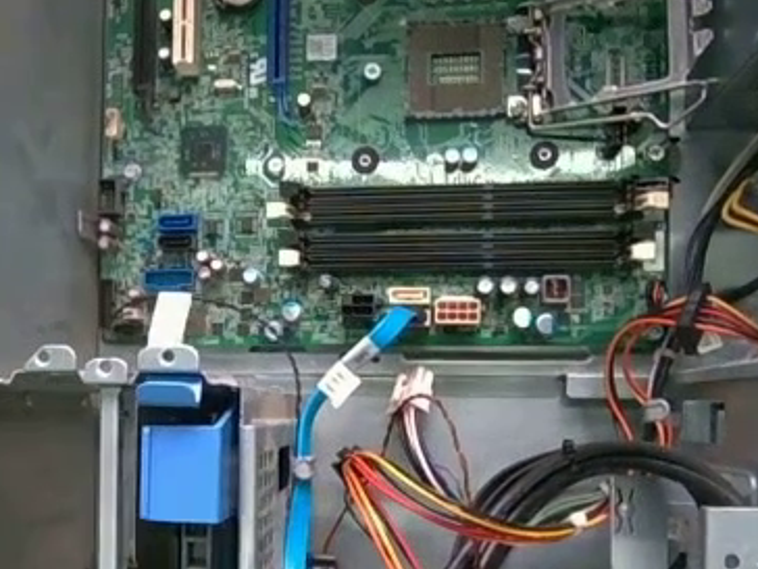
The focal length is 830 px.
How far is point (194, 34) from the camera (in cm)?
36.3
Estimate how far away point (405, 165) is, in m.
0.359
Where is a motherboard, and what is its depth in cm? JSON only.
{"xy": [390, 94], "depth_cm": 36.0}
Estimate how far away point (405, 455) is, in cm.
36.3
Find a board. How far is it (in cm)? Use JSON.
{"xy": [209, 151], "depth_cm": 37.1}
